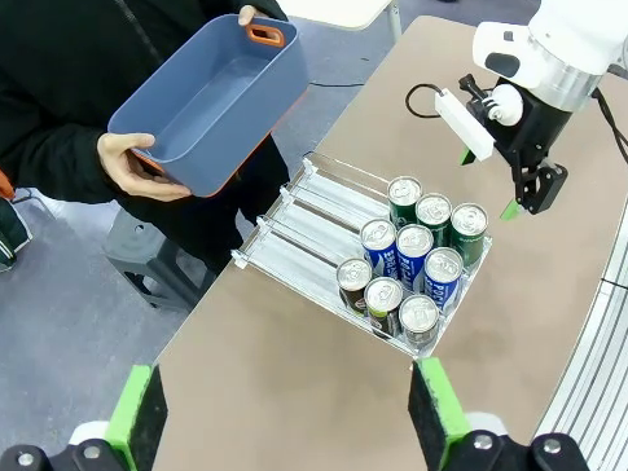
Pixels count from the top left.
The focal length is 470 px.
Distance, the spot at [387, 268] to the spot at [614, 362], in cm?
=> ~48.8 cm
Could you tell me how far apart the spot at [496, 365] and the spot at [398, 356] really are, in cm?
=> ~15.4 cm
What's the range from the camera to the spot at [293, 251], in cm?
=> ~82.4 cm
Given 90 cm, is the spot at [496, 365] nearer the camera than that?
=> Yes
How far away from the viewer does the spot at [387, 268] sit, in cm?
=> ~68.6 cm
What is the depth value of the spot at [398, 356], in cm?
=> ~70.0 cm
